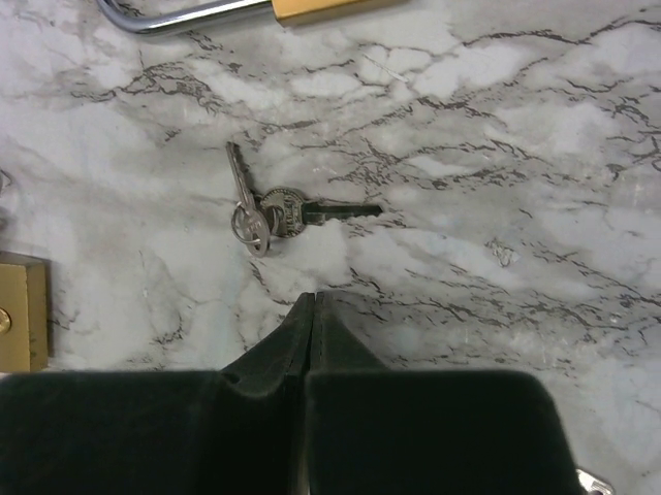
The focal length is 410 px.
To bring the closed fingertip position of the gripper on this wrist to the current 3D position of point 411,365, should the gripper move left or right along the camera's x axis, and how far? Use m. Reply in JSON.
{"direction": "right", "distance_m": 0.036}

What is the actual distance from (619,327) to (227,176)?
14.9 centimetres

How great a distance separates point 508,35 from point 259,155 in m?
0.093

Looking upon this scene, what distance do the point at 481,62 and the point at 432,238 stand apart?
0.197ft

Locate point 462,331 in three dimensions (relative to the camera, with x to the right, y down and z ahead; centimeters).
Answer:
(4.7, 3.0, 14.6)

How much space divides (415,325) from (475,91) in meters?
0.084

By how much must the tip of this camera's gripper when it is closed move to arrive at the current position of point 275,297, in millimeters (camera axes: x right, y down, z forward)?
(-17, -1, 11)

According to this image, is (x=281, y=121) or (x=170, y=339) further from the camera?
(x=170, y=339)

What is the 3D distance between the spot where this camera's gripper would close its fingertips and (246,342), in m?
0.039

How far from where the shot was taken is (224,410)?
0.038 m

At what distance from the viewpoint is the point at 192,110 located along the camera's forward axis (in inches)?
6.09

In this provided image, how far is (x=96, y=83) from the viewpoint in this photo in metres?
0.161

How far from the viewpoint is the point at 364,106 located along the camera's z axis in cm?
14.1

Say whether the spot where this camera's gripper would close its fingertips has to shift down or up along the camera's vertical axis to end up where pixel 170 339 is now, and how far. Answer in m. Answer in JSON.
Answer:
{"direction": "down", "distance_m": 0.019}

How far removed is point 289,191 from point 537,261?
90mm

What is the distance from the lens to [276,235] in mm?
155

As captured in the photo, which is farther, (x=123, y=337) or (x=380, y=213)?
(x=123, y=337)

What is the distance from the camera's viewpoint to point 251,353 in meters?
0.091

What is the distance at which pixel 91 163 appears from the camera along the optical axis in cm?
16.8

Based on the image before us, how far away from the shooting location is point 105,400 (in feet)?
0.108

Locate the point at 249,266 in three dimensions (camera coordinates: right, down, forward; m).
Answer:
(-0.033, 0.007, 0.160)

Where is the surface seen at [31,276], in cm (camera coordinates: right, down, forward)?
(-12.8, 1.2, 17.0)

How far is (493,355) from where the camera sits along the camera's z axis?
14.5 centimetres

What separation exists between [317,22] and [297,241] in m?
0.078
